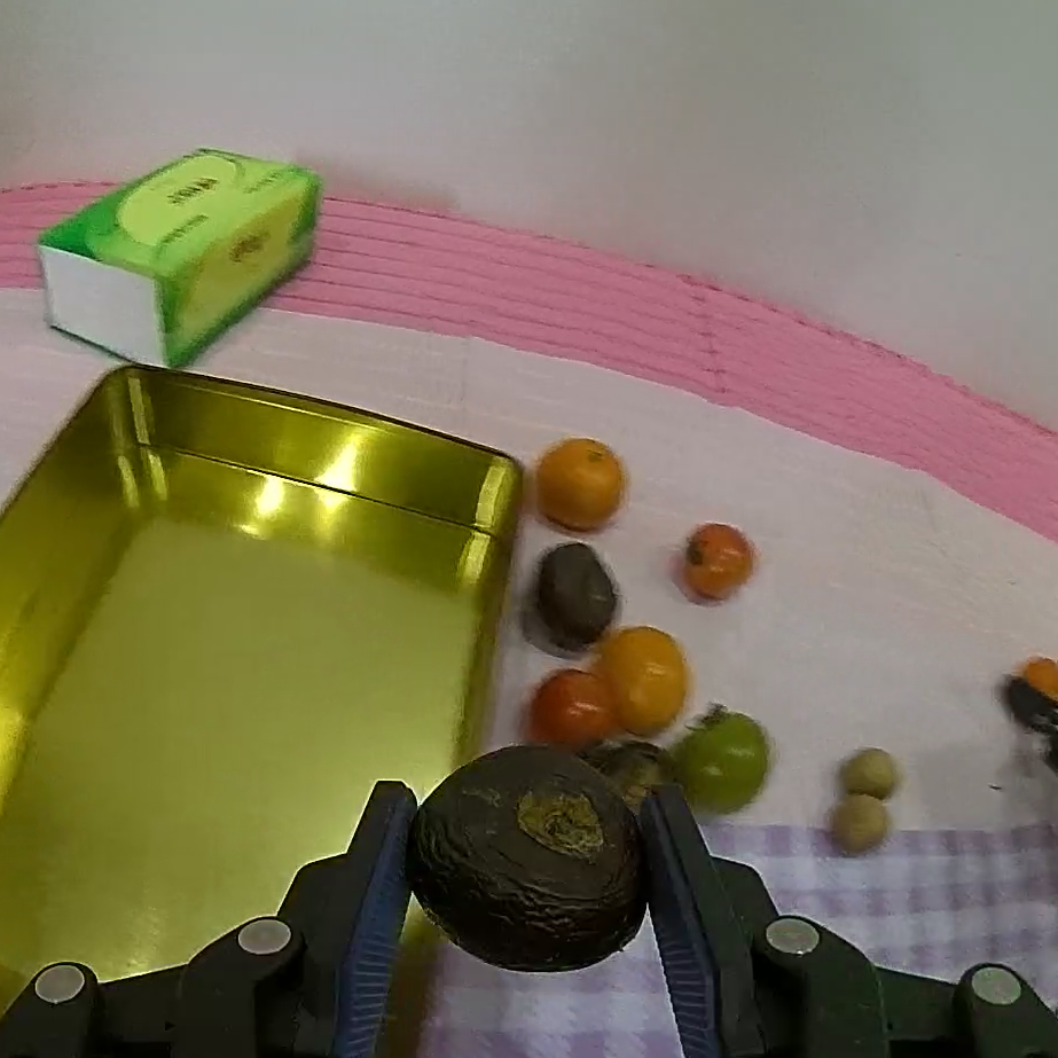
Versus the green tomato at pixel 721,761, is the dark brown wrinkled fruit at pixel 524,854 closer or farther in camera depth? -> Closer.
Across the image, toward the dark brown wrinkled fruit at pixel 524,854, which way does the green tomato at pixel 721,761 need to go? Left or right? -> Left.
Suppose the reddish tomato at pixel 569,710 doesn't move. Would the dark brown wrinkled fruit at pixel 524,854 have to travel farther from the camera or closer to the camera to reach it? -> Farther.
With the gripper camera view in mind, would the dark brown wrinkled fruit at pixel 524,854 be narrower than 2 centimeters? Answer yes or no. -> No.
